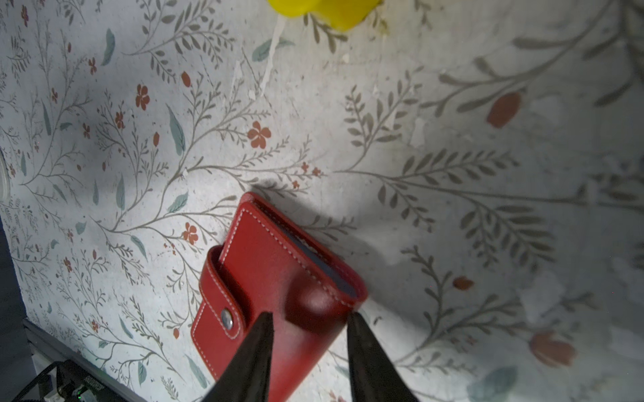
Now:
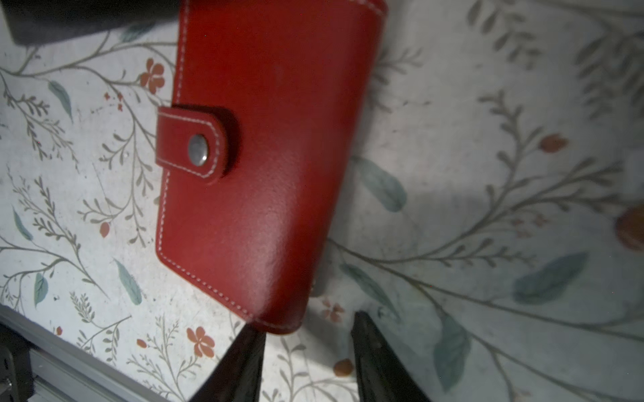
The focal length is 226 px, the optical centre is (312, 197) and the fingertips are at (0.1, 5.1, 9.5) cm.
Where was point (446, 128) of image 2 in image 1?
[384, 270]
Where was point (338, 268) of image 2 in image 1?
[335, 369]
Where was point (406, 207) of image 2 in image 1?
[371, 331]
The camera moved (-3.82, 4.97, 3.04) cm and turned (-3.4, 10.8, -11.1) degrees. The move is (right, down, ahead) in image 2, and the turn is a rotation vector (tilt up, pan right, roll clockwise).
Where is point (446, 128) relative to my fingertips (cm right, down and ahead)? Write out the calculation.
Match in image 1: (384, 270)
Lens distortion: small, but non-square pixels can throw off triangulation
Depth by eye ≈ 7.6 cm
Right of the camera = (x - centre x) · depth / focal length = (446 - 312) · 7.6 / 226 = 4.5 cm
Down from the camera = (y - centre y) · depth / focal length = (128 - 197) · 7.6 / 226 = -2.3 cm
From the fingertips = (right, down, depth) - fingertips = (4.5, -2.3, 7.6) - (0.1, 5.1, 9.5) = (4.4, -7.4, -1.9) cm
Is that point where the fingertips would close? no
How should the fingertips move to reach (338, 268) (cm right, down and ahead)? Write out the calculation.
Match in image 1: (335, 369)
Lens distortion: small, but non-square pixels can throw off triangulation
Depth by eye ≈ 9.4 cm
Right of the camera ≈ 1.1 cm
Down from the camera ≈ 2.8 cm
From the fingertips = (right, down, depth) - fingertips = (1.1, 2.8, 9.4) - (0.1, 5.1, 9.5) = (1.0, -2.3, -0.1) cm
Is that point where the fingertips would close? no
